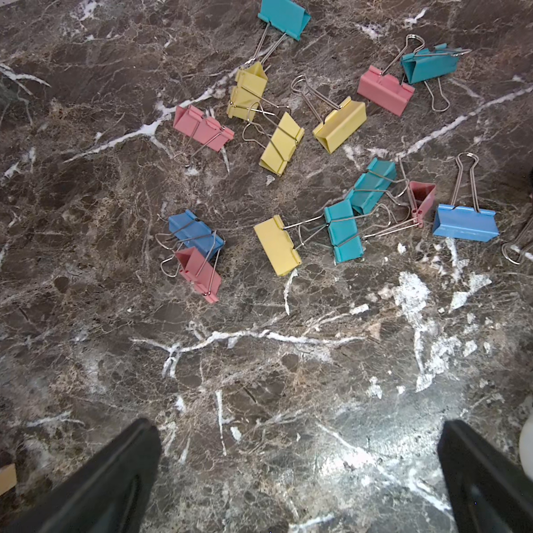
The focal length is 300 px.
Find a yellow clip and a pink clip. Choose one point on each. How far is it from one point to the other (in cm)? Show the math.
Yellow clip: at (273, 237), depth ≈ 28.1 cm
Pink clip: at (383, 89), depth ≈ 29.1 cm
Offset across the image ≈ 17.2 cm
Depth offset = 29.1 - 28.1 = 1.0 cm
Distance = √(offset across the image² + depth offset²) = √(17.2² + 1.0²) = 17.2 cm
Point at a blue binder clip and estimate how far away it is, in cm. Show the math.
Location: (460, 223)
Edges: (465, 238), (475, 155)
Span in the image = √((475 - 465)² + (238 - 155)²) = 84 px
Physical span ≈ 8.3 cm
Depth = focal length · physical span / span in the image = 300 · 8.3 / 84 = 29.6 cm
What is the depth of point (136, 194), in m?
0.316
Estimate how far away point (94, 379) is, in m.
0.298
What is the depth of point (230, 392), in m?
0.287
